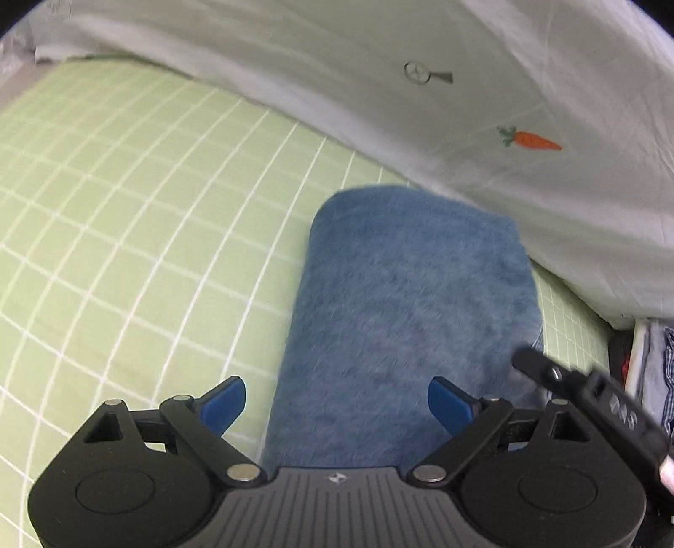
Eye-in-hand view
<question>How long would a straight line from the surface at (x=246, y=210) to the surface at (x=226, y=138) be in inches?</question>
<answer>3.7 inches</answer>
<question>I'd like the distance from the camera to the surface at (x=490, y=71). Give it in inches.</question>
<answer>7.5 inches</answer>
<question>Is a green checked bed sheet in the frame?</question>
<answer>Yep</answer>
